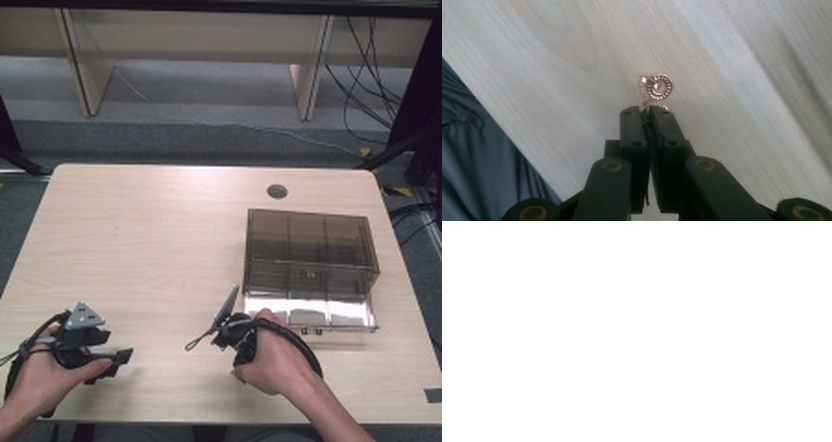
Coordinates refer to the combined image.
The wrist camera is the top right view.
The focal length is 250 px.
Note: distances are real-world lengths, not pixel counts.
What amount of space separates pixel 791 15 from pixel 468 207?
0.233m

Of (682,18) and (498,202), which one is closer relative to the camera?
(682,18)

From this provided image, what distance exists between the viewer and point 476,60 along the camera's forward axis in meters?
0.121

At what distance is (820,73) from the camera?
11.4 cm

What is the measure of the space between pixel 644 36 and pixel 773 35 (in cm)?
5.7

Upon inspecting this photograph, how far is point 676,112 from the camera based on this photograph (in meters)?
0.121

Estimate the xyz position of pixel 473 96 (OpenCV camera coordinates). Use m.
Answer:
(-0.147, -0.013, 0.210)

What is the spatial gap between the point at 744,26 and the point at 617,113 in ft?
0.231

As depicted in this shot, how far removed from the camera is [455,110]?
180 millimetres

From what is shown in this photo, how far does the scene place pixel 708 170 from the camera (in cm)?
7.0

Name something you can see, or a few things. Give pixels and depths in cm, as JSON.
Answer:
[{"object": "small rose-gold spiral ornament", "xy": [656, 87], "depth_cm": 11.9}, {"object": "wooden table", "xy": [749, 58], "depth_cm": 11.4}]

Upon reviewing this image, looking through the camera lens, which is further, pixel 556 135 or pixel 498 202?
pixel 498 202

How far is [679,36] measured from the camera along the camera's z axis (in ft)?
0.371

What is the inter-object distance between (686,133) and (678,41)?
45 mm

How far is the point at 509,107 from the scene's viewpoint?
0.126 metres

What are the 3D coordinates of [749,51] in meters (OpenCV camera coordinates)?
(0.050, -0.027, 0.113)

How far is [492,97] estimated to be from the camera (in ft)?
0.410

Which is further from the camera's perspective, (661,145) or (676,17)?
(676,17)
